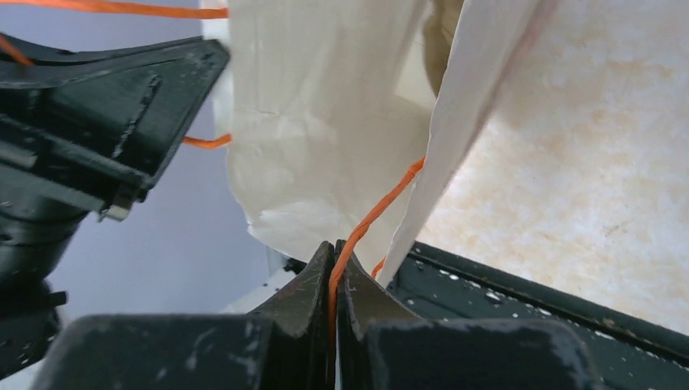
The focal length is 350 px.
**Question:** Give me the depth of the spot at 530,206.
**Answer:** Close to 16.8 inches.

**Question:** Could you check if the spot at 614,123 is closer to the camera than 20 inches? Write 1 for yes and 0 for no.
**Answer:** 1

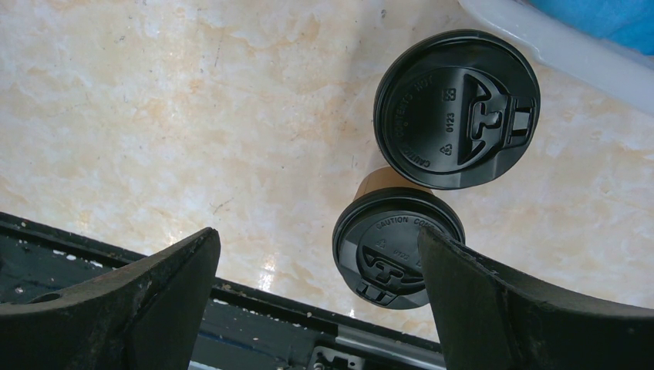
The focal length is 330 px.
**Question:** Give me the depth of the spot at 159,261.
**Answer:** Close to 3.9 inches.

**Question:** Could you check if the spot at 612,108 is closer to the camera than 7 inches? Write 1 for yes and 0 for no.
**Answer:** 0

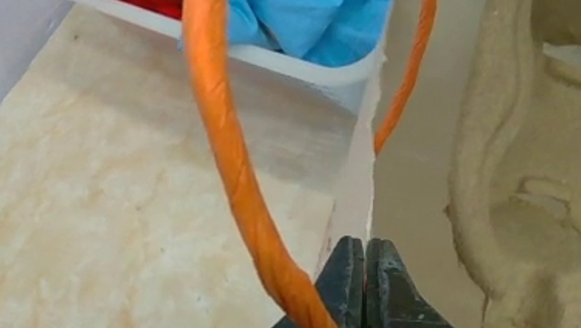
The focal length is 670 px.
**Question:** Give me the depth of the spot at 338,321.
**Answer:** Close to 3.8 inches.

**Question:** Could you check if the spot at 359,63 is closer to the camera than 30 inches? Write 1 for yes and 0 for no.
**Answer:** 1

